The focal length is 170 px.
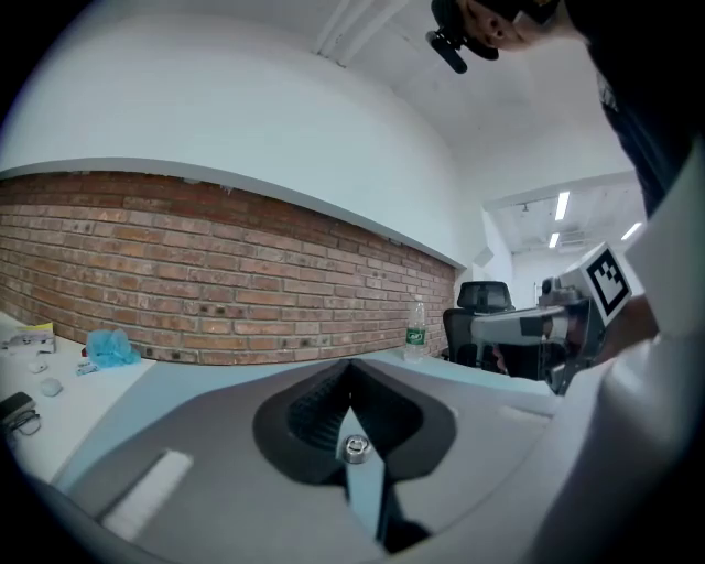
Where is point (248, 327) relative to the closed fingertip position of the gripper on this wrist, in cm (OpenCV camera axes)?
(-37.8, 11.5, 43.4)

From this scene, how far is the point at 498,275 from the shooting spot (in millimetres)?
1892

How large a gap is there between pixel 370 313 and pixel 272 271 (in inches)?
20.57

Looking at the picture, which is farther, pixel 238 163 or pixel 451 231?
pixel 451 231

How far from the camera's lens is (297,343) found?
64.5 centimetres

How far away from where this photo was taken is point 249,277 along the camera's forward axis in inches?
21.97

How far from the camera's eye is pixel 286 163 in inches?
20.34

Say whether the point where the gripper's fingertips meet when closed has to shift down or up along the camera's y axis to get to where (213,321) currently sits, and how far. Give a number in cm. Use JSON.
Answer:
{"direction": "down", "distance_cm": 8.3}

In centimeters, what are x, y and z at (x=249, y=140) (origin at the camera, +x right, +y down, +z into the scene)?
(-35.7, -50.1, 43.5)

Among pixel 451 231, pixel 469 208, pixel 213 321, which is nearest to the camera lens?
pixel 213 321

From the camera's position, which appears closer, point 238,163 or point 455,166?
point 238,163

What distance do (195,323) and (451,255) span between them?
1.539 meters

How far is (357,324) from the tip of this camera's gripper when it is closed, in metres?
0.723

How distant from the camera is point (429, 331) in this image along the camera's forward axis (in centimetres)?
119.7

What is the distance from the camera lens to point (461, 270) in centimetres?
147.4

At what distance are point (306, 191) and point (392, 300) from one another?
2.393 feet

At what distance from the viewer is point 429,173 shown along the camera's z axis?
3.635 ft

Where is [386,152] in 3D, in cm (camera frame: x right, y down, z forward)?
(20.8, -75.6, 83.1)

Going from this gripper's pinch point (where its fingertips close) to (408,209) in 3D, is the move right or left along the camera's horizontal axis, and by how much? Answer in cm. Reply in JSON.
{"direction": "right", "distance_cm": 32.3}

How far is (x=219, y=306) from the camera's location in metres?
0.493

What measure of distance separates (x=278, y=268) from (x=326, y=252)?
0.226m

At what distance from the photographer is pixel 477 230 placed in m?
1.385

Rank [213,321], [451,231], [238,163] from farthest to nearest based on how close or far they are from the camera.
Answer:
1. [451,231]
2. [213,321]
3. [238,163]

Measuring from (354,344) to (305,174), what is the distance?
775mm

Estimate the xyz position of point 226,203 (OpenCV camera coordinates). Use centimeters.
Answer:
(-46.3, -29.3, 50.9)

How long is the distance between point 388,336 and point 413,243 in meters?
0.574

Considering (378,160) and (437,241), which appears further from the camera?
(437,241)
